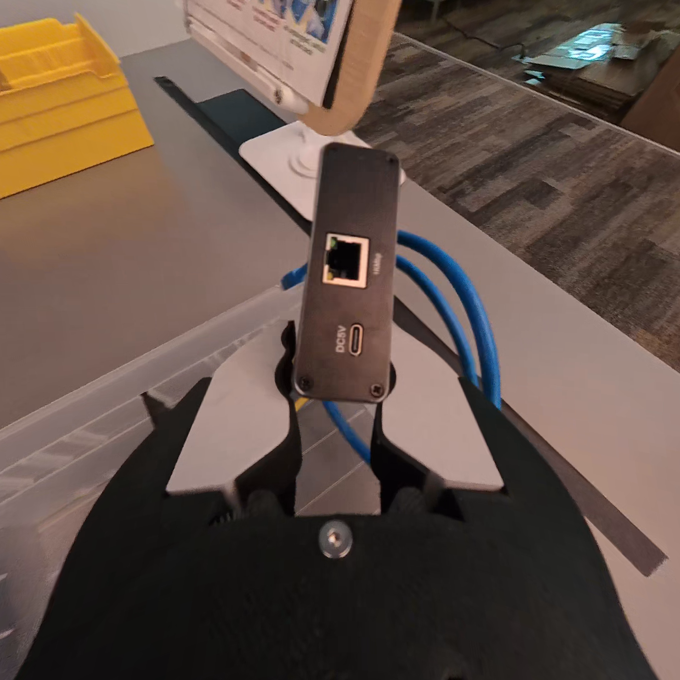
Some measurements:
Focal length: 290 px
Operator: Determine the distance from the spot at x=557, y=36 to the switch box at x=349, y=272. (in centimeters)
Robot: 401.8 centimeters
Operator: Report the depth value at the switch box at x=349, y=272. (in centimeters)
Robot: 8.7 centimeters
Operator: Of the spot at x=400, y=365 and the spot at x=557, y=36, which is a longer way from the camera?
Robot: the spot at x=557, y=36
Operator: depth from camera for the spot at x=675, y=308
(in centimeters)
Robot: 115.6 centimeters
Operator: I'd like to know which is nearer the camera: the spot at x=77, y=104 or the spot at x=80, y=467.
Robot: the spot at x=80, y=467
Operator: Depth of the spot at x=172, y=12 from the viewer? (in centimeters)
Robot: 204.9 centimeters
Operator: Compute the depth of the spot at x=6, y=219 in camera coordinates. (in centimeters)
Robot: 37.8 centimeters
